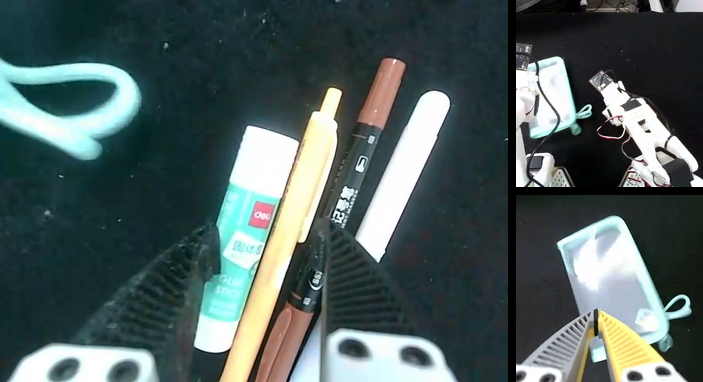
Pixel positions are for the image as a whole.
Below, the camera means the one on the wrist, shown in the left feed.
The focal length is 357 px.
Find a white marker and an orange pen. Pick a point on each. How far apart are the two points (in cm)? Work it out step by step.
White marker: at (404, 174), depth ≈ 13.3 cm
Orange pen: at (300, 224), depth ≈ 13.1 cm
Gap across the image ≈ 4.3 cm
Depth gap = 13.3 - 13.1 = 0.2 cm
Distance = sqrt(gap across the image^2 + depth gap^2) = sqrt(4.3^2 + 0.2^2) = 4.3 cm
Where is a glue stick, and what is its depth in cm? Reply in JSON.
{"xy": [247, 240], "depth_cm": 12.2}
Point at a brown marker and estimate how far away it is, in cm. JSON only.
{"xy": [367, 143], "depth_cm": 13.4}
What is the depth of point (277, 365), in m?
0.137
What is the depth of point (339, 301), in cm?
9.4
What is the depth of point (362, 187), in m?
0.141
